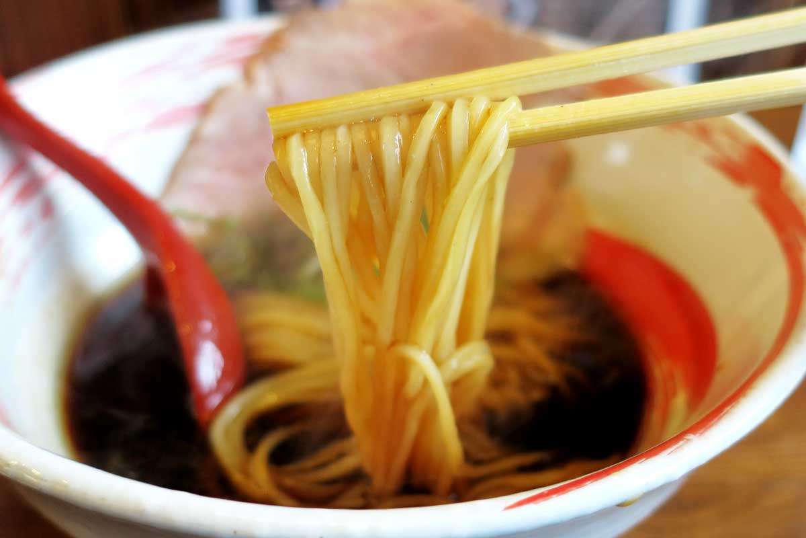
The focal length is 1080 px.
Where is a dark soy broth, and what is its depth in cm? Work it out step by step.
Position in the image: (178, 452)
Opposite edges: (65, 404), (641, 384)
Apparent size = sqrt((641 - 65)^2 + (404 - 384)^2) = 576 px
True size ≈ 14.5 cm
Distance from the camera = focal length * true size / apparent size = 1080 * 14.5 / 576 = 27.2 cm
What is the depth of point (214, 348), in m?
0.278
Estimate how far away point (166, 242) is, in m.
0.283
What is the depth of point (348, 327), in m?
0.229
